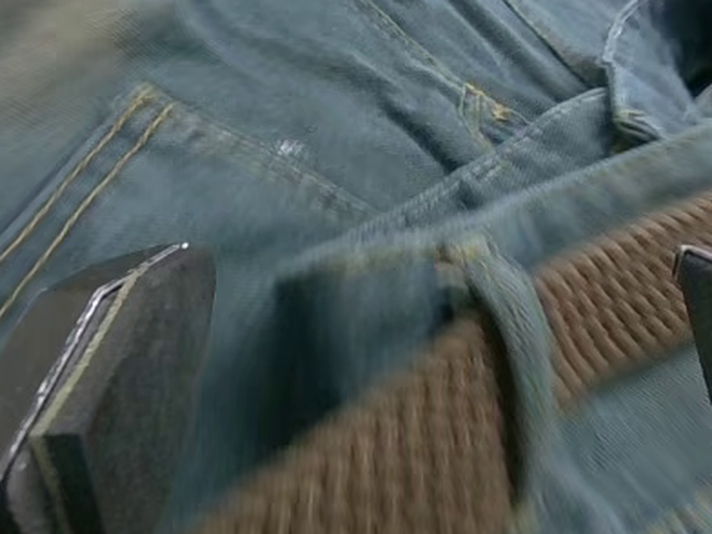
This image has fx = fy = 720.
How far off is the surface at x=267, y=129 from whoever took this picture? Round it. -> Seen from the camera, the surface at x=267, y=129 lies at a depth of 18 centimetres.
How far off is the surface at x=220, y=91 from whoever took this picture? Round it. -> Seen from the camera, the surface at x=220, y=91 lies at a depth of 18 centimetres.
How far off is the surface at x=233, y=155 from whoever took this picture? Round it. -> Seen from the camera, the surface at x=233, y=155 lies at a depth of 17 centimetres.
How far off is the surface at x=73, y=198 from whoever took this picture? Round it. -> Seen from the camera, the surface at x=73, y=198 lies at a depth of 14 centimetres.
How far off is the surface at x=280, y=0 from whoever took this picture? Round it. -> Seen from the camera, the surface at x=280, y=0 lies at a depth of 22 centimetres.
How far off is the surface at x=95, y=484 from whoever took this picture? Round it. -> Seen from the camera, the surface at x=95, y=484 lies at a depth of 6 centimetres.
